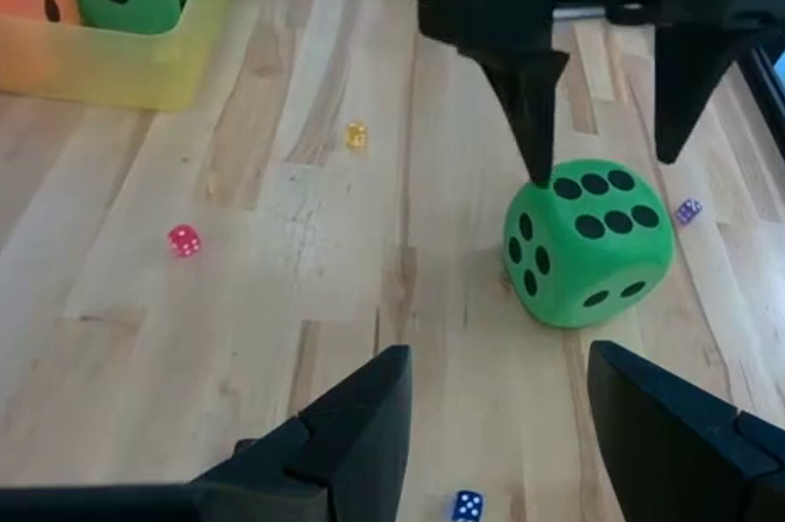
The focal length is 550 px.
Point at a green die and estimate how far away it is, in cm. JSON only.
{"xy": [587, 230], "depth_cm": 30.2}
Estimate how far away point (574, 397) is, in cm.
33.3
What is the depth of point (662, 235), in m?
0.313
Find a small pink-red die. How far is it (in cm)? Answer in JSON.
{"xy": [185, 240], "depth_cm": 33.4}
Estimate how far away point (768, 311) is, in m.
0.400
